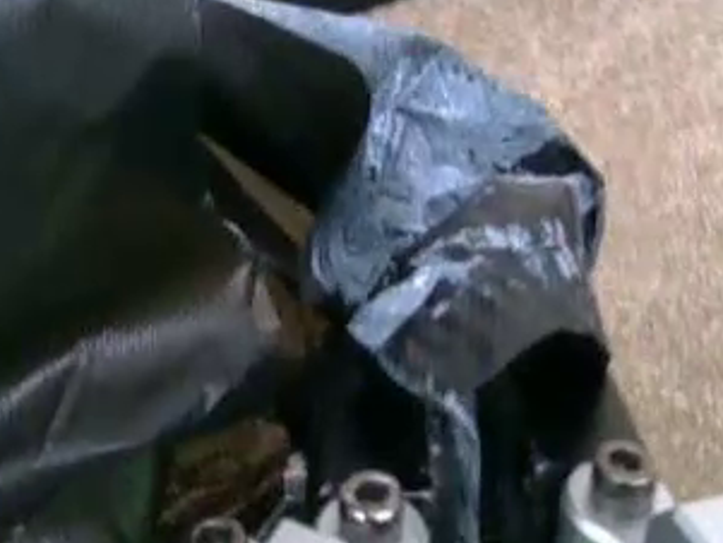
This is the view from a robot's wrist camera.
[request] Point column 668, row 159 or point column 452, row 20: which one is farther away from the camera?
[reply] point column 452, row 20
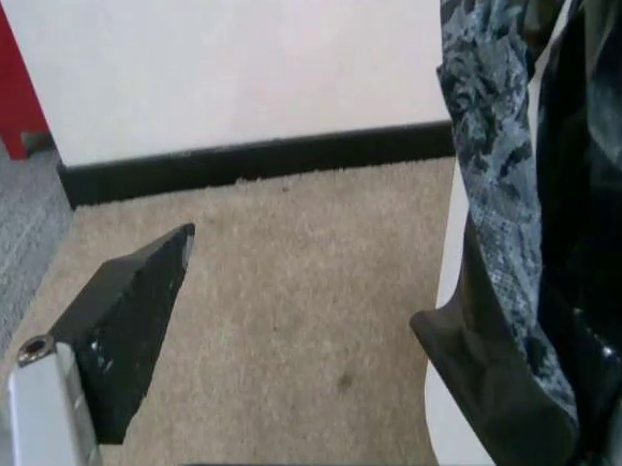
[request] Point column 144, row 352 or point column 75, row 388: which one is farther away from the camera?
[reply] point column 144, row 352
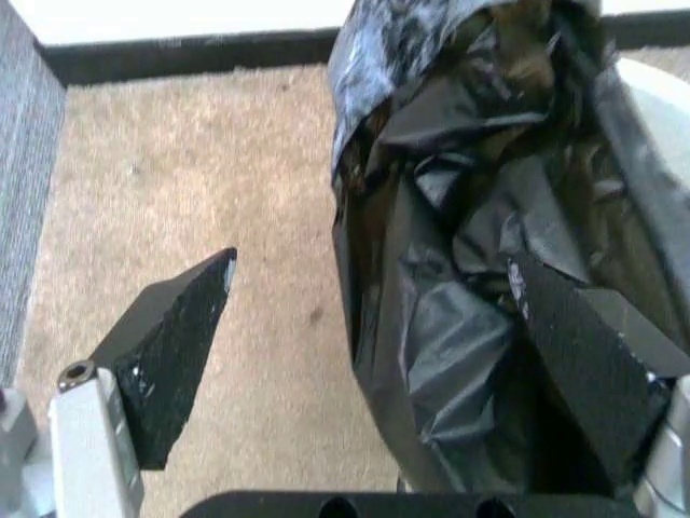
[request] Point column 81, row 125 or point column 262, row 471: which one is farther away from the camera?
[reply] point column 81, row 125
